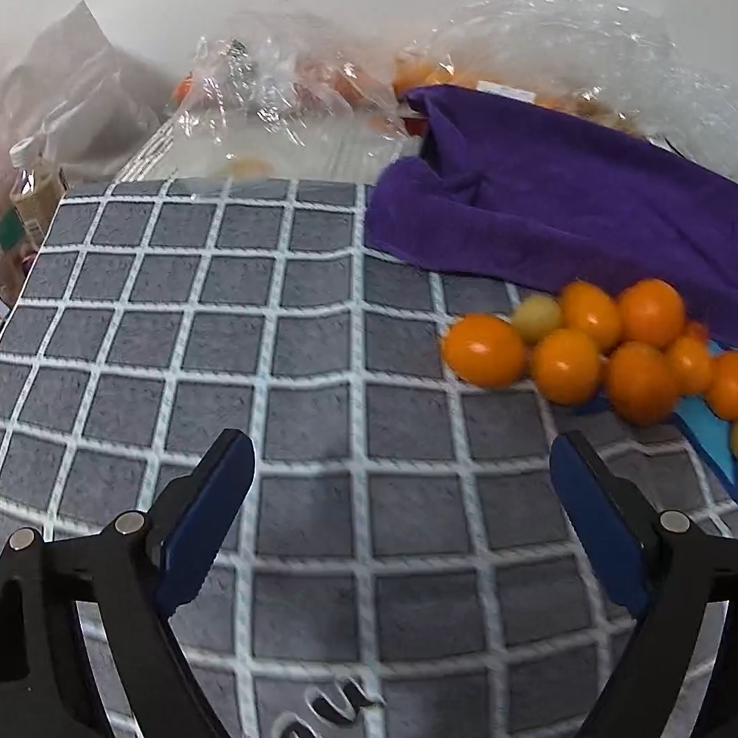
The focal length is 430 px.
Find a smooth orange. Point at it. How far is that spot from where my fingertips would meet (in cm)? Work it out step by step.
Where the fingertips would meet: pixel (403, 429), depth ~ 13.1 cm
Smooth orange: pixel (565, 365), depth ~ 17.0 cm
Forward = object depth - fingertip depth = 17.0 - 13.1 = 3.9 cm
Right of the fingertips ~ 6.9 cm
Down from the fingertips ~ -1.5 cm
Straight-line distance = sqrt(forward**2 + right**2 + down**2) = sqrt(3.9**2 + 6.9**2 + (-1.5)**2) = 8.1 cm
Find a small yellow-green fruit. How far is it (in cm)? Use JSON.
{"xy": [539, 316], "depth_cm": 19.2}
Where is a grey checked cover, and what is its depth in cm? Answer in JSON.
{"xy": [401, 549], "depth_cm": 13.2}
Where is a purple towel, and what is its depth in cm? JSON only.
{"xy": [515, 191], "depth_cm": 28.3}
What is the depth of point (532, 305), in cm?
19.6
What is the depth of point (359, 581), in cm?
12.3
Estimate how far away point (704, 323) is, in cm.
21.5
